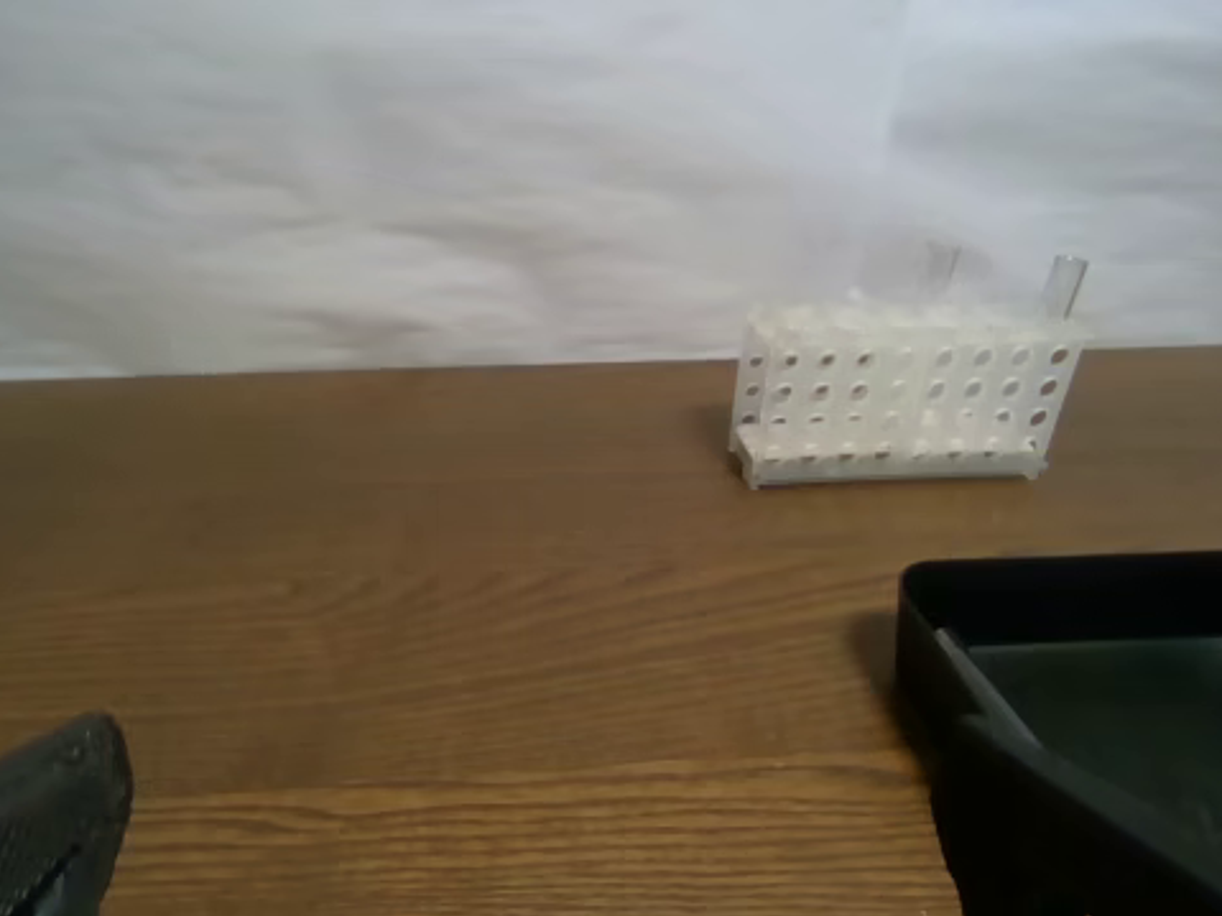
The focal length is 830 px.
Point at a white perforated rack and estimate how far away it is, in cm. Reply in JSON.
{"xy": [886, 394], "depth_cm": 46.4}
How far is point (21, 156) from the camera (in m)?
0.547
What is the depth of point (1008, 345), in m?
0.451
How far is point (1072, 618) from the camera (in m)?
0.356
